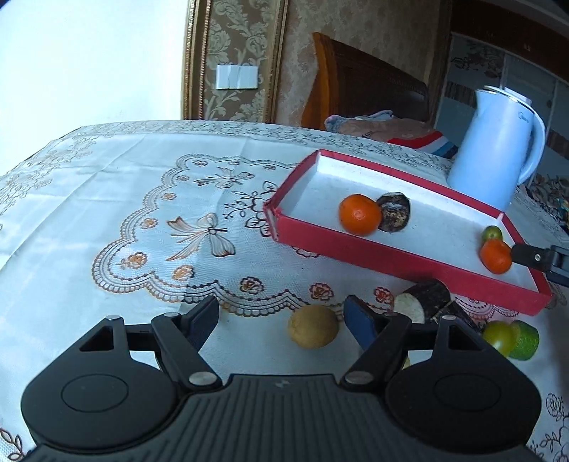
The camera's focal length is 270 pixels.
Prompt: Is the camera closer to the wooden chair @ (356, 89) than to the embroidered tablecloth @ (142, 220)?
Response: Nope.

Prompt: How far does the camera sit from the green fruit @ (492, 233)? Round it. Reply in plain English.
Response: The camera is 10 inches from the green fruit @ (492, 233).

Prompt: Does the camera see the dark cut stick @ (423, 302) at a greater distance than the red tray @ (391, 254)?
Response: Nope.

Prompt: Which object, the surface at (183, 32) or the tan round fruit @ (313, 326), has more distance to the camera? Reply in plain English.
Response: My answer is the surface at (183, 32).

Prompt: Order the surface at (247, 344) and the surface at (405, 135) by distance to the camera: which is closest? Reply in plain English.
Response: Should be the surface at (247, 344).

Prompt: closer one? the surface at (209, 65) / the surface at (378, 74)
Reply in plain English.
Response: The surface at (209, 65) is closer to the camera.

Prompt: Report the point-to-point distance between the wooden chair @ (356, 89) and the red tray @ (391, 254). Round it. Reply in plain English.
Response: roughly 53 inches

